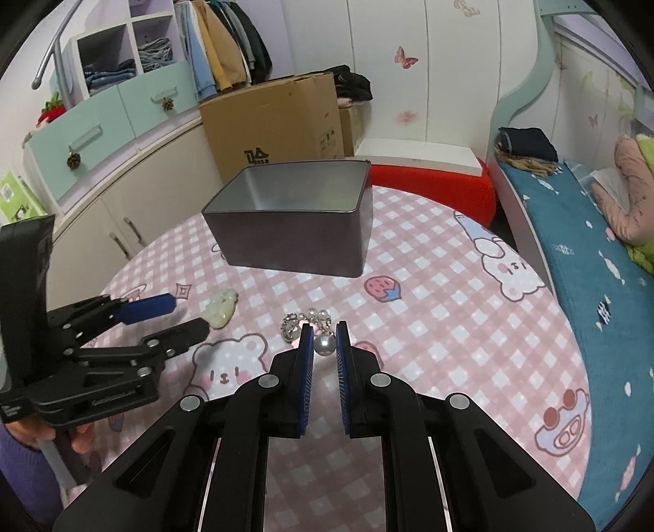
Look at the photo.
What's farther from the viewpoint: the spot at pixel (457, 420) or the pearl earring at (325, 345)?
The pearl earring at (325, 345).
Which sits in front relative to the camera, the spot at pixel (321, 123) or the spot at pixel (392, 386)?
The spot at pixel (392, 386).
At what distance from the camera does the spot at pixel (527, 279) appear?
18.7 cm.
